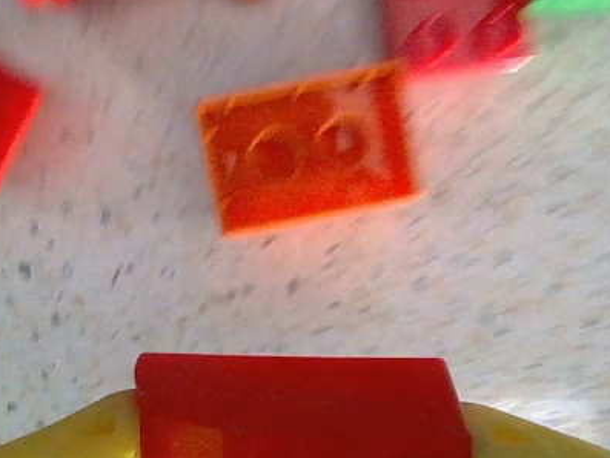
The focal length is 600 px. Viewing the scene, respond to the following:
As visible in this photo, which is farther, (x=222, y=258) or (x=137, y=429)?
(x=222, y=258)

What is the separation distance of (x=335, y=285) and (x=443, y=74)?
0.205ft

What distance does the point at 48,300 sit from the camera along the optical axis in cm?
16.3

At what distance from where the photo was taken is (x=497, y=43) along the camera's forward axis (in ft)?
0.447

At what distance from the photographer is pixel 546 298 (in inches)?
6.66

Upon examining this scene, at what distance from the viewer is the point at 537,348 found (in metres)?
0.171

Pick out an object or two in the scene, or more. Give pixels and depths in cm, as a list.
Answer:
- red lego (297, 432): 7.5 cm

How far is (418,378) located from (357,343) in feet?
0.283

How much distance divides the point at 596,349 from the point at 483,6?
10.2 centimetres

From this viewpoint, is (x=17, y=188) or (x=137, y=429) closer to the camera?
(x=137, y=429)

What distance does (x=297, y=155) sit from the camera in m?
0.138

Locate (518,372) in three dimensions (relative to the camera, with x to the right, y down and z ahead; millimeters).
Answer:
(61, 41, 172)

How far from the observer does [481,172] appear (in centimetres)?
16.3

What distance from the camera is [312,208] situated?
0.140m

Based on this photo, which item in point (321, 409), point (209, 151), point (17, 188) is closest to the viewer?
point (321, 409)

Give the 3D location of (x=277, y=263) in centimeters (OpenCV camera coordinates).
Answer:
(-0.8, 0.9, 16.4)

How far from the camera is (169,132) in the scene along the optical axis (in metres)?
0.157

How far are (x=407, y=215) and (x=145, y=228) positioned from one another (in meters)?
0.071
